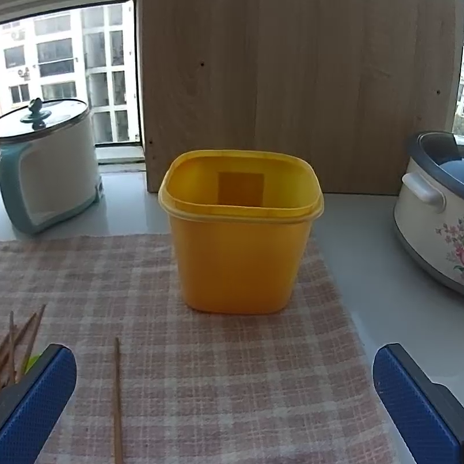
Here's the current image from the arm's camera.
What does the yellow plastic container measure across?
Answer: 5 in
which one is more distant the wooden board @ <316, 56> or the yellow plastic container
Answer: the wooden board
The yellow plastic container: how long?
Answer: 7 in
